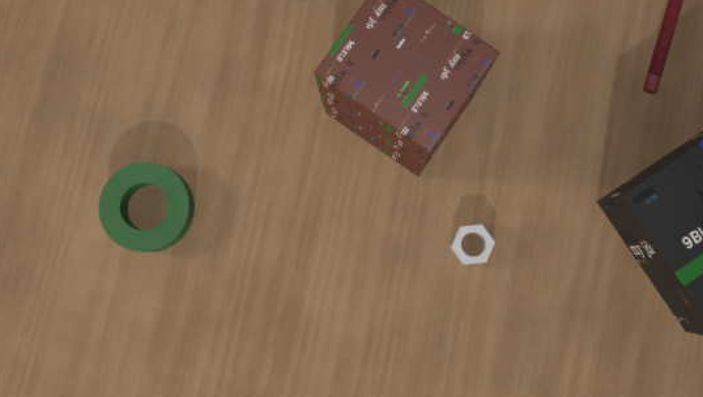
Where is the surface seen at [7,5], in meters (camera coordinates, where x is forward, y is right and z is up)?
(0.617, -0.245, 0.137)

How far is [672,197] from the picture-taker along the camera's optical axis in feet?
1.750

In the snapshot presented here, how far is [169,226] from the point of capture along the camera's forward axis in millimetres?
582

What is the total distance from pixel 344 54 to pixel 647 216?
217mm

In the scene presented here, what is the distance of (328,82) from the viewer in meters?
0.478

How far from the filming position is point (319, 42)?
0.609 m

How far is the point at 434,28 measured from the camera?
47.9 cm

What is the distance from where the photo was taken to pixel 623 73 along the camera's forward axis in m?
0.603

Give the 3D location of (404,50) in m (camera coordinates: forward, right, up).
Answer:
(0.478, 0.030, 0.083)

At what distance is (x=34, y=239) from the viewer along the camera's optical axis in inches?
23.73

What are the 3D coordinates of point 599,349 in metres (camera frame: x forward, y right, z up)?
(0.588, 0.169, -0.103)

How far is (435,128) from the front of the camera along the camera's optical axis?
18.67 inches

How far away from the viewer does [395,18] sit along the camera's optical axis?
480 millimetres
